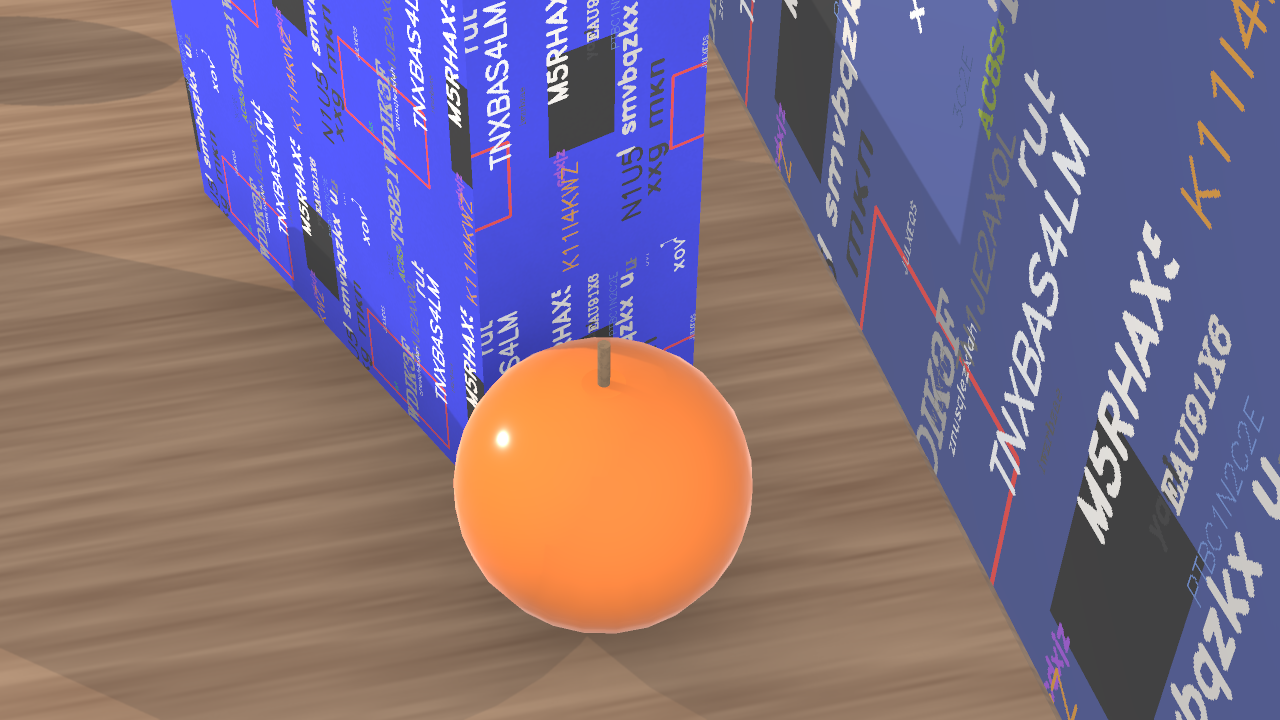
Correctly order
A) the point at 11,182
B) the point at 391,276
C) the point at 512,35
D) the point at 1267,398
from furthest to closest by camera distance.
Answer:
1. the point at 11,182
2. the point at 391,276
3. the point at 1267,398
4. the point at 512,35

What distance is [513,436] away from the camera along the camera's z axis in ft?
1.187

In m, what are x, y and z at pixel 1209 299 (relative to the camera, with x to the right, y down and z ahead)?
(0.119, -0.013, 0.391)

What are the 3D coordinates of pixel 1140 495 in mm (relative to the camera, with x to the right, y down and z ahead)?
(117, 32, 437)

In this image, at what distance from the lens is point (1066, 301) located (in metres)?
0.461

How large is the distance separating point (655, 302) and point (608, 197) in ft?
0.121

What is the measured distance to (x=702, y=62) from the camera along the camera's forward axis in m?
0.378

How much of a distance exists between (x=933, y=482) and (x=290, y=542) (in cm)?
14.5

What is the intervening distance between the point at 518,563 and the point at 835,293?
0.478ft

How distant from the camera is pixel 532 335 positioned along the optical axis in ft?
1.291

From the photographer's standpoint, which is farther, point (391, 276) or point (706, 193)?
point (706, 193)

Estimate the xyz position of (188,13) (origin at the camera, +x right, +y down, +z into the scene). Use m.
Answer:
(-0.110, -0.084, 0.454)

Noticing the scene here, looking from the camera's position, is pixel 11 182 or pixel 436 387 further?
pixel 11 182

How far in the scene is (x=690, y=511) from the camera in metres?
0.359

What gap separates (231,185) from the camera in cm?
48.0

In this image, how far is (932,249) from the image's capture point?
1.792ft

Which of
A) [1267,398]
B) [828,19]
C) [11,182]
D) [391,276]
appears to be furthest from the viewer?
[828,19]

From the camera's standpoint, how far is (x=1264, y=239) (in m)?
0.366

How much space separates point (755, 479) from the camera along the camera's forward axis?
0.425 m

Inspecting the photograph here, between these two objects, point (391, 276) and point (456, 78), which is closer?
point (456, 78)

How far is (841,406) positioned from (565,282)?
87mm

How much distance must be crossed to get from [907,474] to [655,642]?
0.077 meters

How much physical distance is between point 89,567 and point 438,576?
75 mm
